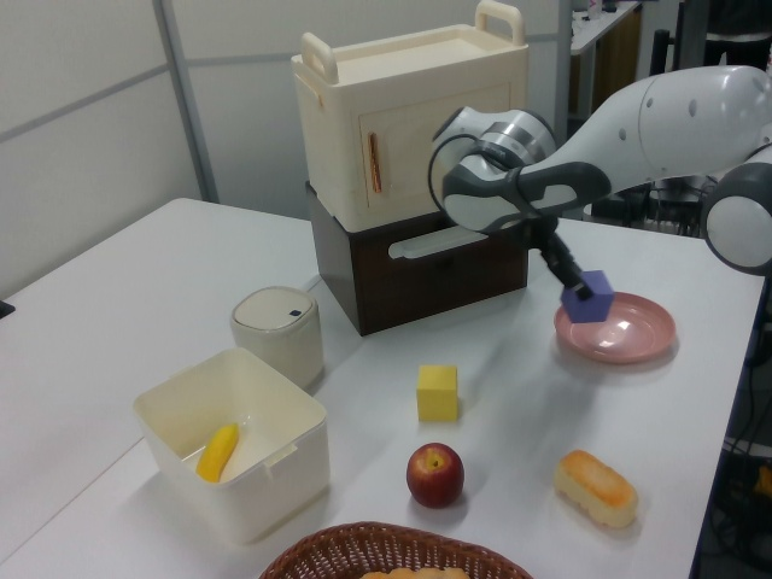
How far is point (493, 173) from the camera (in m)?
0.94
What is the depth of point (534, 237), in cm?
110.7
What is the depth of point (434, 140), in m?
1.06
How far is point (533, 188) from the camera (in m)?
0.87
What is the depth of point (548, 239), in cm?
110.9
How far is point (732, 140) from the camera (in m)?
0.70
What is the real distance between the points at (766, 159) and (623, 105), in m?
0.17
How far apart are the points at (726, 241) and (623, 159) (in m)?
0.17
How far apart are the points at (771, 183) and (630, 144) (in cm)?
17.3
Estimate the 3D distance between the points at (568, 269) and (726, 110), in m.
0.44
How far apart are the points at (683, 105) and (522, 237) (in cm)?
41.4
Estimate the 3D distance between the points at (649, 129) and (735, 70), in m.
0.09
